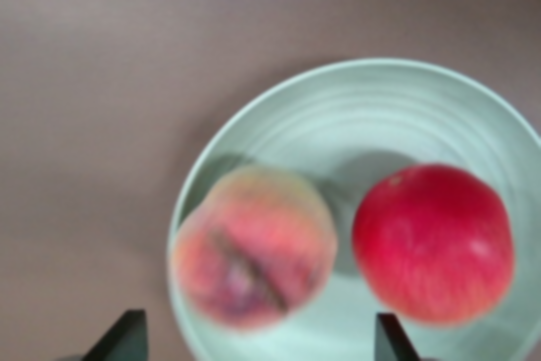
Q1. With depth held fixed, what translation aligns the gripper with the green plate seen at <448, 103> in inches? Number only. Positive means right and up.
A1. (4.0, 3.8)

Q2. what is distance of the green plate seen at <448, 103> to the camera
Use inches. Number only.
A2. 8.6

